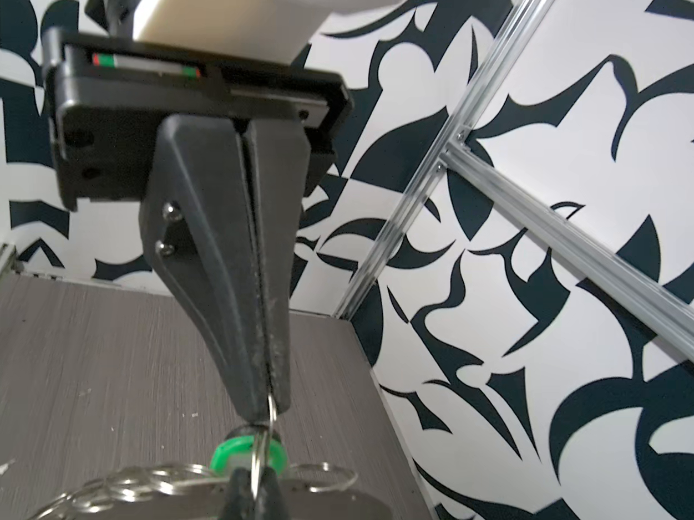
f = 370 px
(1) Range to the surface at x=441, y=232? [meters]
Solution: 0.765 meters
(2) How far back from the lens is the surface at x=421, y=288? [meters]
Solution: 0.779 meters
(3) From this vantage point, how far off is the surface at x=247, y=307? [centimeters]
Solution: 10.0 centimeters
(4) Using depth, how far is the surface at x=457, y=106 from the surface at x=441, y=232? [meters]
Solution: 0.211 meters
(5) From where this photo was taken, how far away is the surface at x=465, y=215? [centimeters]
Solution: 72.8 centimeters
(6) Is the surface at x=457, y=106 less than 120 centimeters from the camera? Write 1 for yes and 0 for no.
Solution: 1
